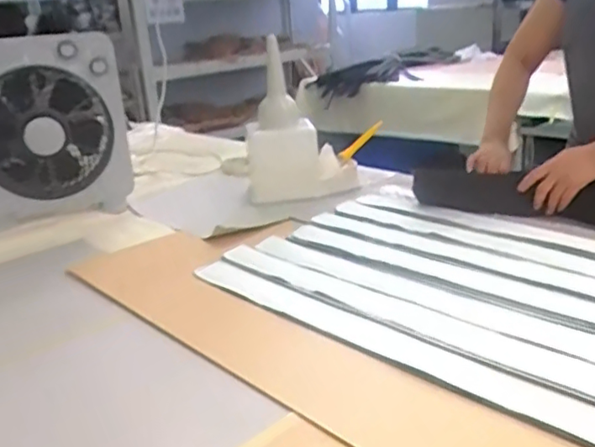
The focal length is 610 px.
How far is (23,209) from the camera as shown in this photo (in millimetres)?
1252

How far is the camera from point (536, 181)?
104.3cm

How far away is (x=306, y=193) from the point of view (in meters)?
1.313

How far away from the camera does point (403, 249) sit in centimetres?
100.0

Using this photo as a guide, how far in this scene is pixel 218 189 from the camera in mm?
1492

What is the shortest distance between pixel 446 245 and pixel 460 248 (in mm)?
23

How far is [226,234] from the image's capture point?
111.3cm

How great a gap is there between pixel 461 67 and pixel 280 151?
1.602m

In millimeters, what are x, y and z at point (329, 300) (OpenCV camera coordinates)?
(46, 111, 879)

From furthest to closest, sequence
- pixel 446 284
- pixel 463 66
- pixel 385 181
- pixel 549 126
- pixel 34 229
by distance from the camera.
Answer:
pixel 463 66, pixel 549 126, pixel 385 181, pixel 34 229, pixel 446 284

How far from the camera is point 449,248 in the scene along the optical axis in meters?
0.964

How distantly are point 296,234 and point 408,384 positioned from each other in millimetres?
439

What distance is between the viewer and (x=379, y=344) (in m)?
0.758

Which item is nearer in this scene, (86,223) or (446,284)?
(446,284)

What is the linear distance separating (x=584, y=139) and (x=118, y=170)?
2.835ft

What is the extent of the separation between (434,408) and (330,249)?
40.3cm

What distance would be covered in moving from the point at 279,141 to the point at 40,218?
508mm

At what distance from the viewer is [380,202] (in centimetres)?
121.1

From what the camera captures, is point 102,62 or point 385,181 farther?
point 385,181

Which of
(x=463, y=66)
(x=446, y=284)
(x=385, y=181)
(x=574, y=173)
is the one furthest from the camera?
(x=463, y=66)

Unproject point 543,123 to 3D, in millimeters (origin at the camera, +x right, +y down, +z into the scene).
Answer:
(832, -340, 2056)

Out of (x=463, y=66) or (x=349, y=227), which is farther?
(x=463, y=66)

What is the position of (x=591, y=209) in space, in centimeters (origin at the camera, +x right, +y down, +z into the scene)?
(49.0, -2.3, 101.4)
